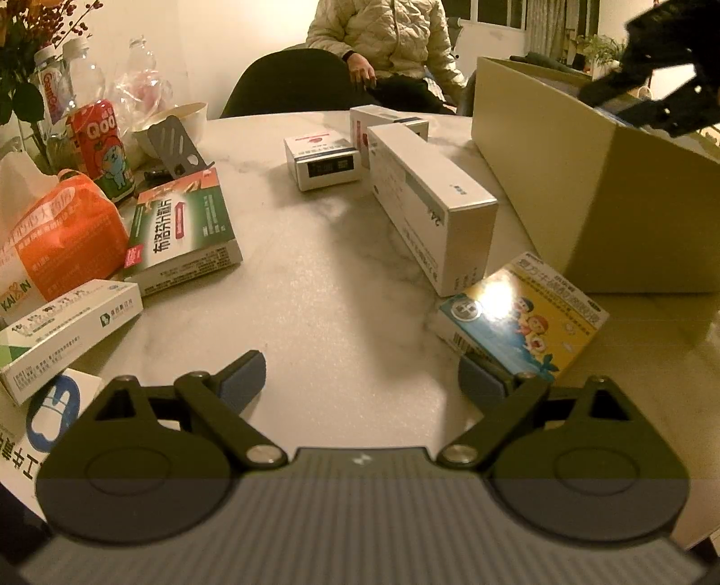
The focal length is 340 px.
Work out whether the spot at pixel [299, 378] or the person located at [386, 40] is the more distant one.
the person located at [386, 40]
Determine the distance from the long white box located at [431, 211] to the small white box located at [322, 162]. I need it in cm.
around 14.1 cm
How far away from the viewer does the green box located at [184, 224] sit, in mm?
around 221 mm
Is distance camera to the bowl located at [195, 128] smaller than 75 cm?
yes
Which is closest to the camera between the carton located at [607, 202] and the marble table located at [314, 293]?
the carton
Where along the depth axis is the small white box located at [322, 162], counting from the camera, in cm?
around 27.3 cm
